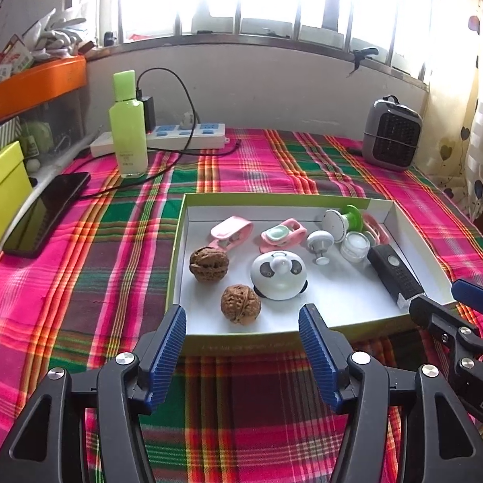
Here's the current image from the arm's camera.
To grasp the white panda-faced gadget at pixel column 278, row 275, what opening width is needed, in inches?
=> 2
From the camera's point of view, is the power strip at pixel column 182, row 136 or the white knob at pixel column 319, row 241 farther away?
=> power strip
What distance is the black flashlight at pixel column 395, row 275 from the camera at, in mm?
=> 189
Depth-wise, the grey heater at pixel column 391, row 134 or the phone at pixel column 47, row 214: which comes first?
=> phone
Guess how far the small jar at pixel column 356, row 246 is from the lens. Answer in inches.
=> 9
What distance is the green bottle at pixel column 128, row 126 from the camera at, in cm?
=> 28
